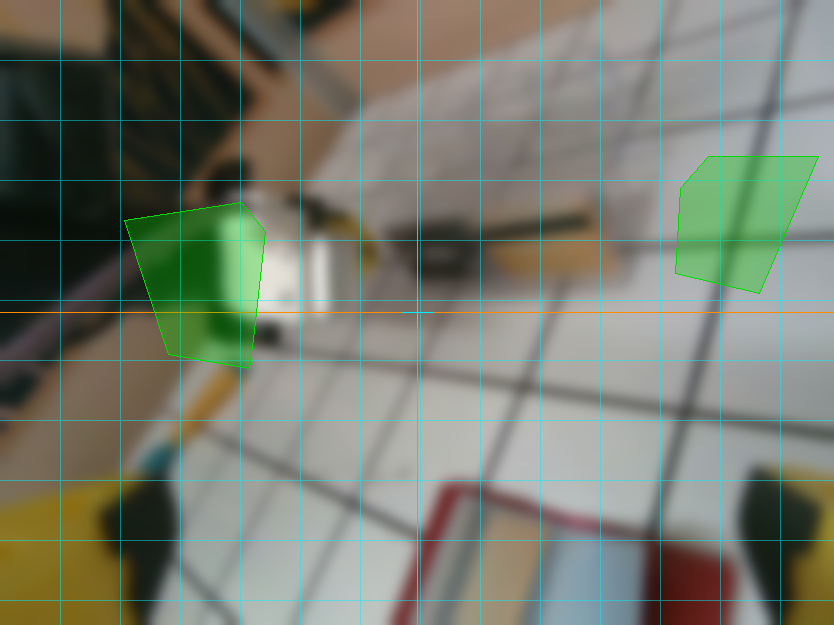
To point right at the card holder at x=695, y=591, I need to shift 9.6cm to the right and 13.6cm down.
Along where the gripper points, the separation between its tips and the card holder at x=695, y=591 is 8.2cm.
